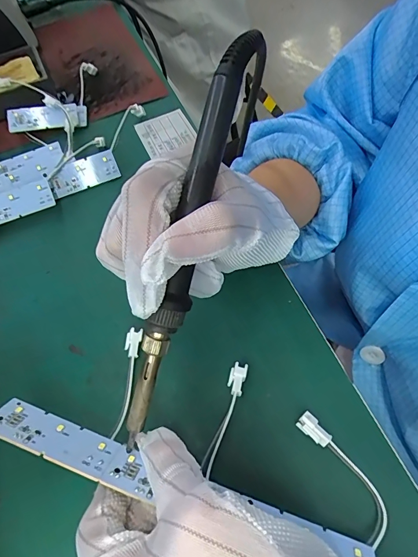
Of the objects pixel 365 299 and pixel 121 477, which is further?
pixel 365 299

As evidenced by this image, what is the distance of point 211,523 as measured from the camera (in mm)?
133

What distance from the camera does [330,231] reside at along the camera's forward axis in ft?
0.945

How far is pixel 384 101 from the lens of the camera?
274 millimetres

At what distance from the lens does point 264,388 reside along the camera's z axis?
230 mm

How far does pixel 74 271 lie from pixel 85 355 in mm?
74

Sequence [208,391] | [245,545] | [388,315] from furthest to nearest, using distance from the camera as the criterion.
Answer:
[388,315], [208,391], [245,545]

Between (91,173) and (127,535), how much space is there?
0.272 metres

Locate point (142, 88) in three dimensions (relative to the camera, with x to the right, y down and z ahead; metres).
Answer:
(-0.073, -0.206, 0.403)

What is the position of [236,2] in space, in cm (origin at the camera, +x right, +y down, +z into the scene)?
(6.8, -68.5, 92.2)

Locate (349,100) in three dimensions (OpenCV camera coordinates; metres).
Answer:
(0.112, -0.143, 0.297)

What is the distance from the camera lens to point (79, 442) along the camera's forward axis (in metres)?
0.191

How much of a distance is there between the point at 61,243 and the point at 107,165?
0.271ft

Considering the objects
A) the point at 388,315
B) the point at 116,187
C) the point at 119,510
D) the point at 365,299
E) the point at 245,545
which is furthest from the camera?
the point at 116,187

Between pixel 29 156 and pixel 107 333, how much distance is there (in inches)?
7.82

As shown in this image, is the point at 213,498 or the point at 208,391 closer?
the point at 213,498

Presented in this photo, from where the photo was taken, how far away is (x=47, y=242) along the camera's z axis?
300 mm

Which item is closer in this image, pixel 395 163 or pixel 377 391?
pixel 395 163

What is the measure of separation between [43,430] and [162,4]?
1.026m

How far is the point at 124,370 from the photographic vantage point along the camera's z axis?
242mm

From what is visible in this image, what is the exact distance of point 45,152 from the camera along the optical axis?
34.5 cm

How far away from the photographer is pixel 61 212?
311mm

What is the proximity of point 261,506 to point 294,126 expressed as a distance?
0.264 meters
